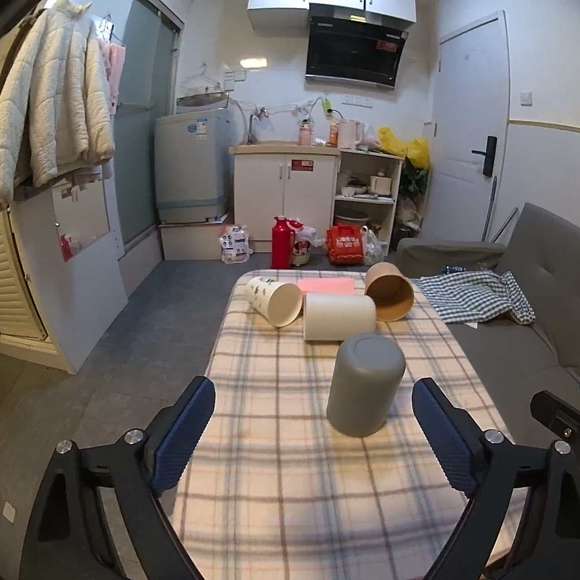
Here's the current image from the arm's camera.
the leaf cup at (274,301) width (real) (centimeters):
6.5
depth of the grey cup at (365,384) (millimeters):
237
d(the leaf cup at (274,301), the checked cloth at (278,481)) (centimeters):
25.6
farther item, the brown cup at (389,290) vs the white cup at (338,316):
brown cup
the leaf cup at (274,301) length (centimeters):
9.8
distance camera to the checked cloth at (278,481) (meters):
0.227
